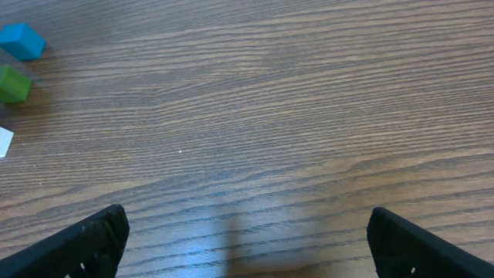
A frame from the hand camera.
How big is the sideways gap from the hand to the blue cube at column 21, row 40, and which way? Reply in plain English.
Answer:
About 248 mm left, I think.
For alignment with the green cube at column 11, row 83, is a left correction of the hand required? Reply YES or NO.
Answer:
YES.
How far ahead of the fingertips, along the gripper's axis, is the green cube at column 11, row 83? Reply in plain English.
Answer:
Around 170 mm forward.
